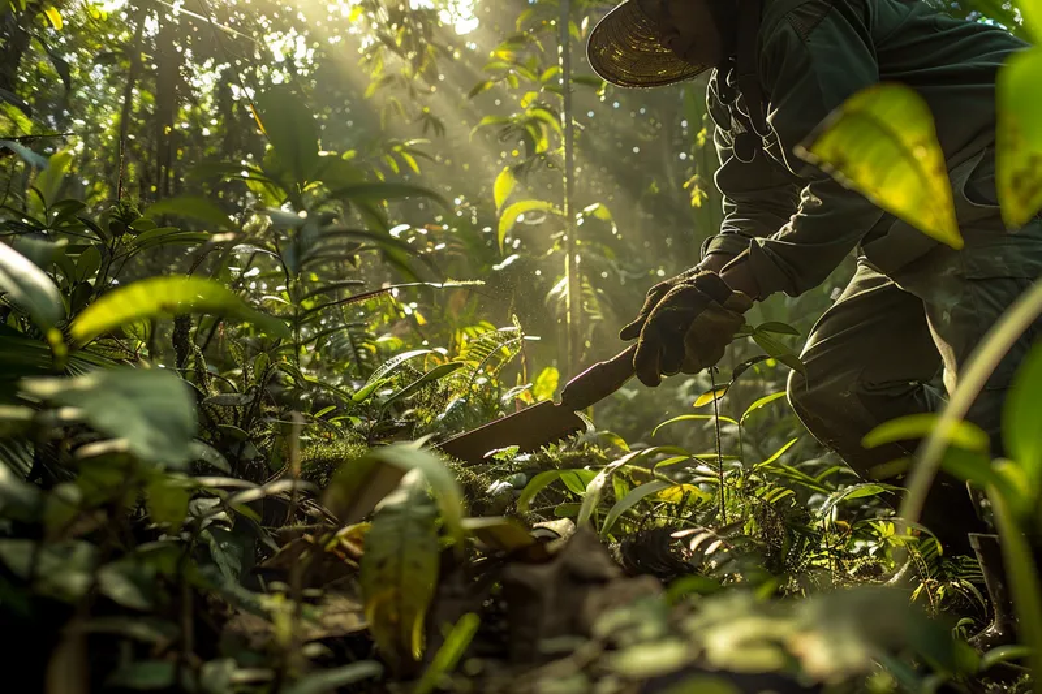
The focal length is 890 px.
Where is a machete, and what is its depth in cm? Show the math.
Location: (546, 413)
Edge pixels: (455, 457), (632, 369)
Size in pixels = √((632 − 455)² + (457 − 369)²) = 198 px
True size ≈ 33.9 cm
Depth = focal length × true size ÷ size in pixels = 890 × 33.9 ÷ 198 = 152.4 cm
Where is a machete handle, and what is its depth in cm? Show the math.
Location: (599, 380)
Edge pixels: (563, 405), (636, 352)
Size in pixels = √((636 − 563)² + (405 − 352)²) = 90 px
True size ≈ 15.7 cm
Depth = focal length × true size ÷ size in pixels = 890 × 15.7 ÷ 90 = 155.3 cm
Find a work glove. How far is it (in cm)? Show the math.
Location: (685, 326)
Edge pixels: (633, 365), (732, 289)
Size in pixels = √((732 − 633)² + (365 − 289)²) = 125 px
True size ≈ 21.7 cm
Depth = focal length × true size ÷ size in pixels = 890 × 21.7 ÷ 125 = 154.5 cm
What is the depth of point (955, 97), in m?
1.614
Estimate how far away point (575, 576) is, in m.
0.730
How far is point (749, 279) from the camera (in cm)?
162.2
